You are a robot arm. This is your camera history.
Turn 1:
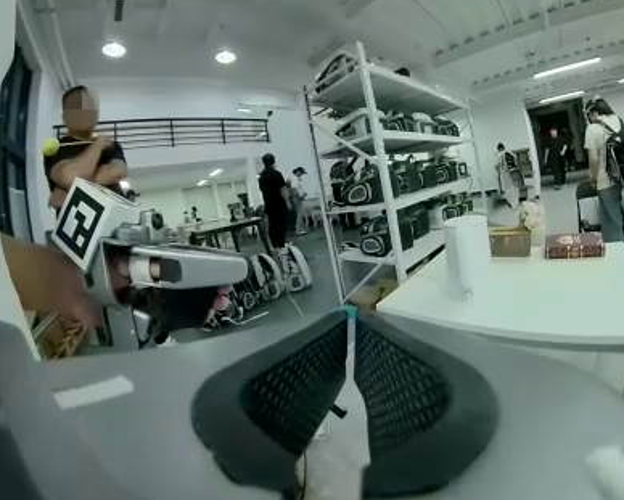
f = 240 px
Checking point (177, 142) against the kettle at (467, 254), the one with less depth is the kettle at (467, 254).
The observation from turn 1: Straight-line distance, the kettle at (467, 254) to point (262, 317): 1.7 m.
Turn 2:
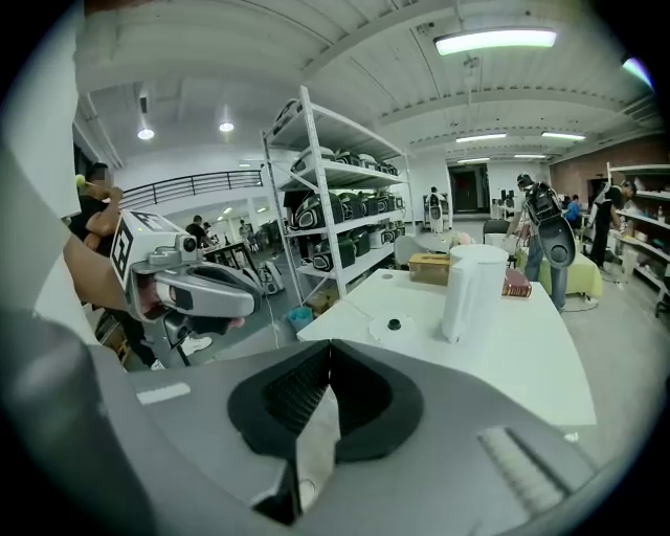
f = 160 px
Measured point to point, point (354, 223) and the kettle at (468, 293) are 1.0 m apart.
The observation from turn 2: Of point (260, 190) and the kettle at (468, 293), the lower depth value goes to the kettle at (468, 293).
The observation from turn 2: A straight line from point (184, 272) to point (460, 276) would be 0.4 m long.
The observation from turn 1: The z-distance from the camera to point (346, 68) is 1.2 m.
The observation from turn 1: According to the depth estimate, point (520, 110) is 3.9 m from the camera.
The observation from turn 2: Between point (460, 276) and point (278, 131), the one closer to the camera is point (460, 276).
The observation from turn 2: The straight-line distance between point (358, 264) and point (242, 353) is 1.2 m.
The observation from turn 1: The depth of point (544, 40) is 1.8 m.
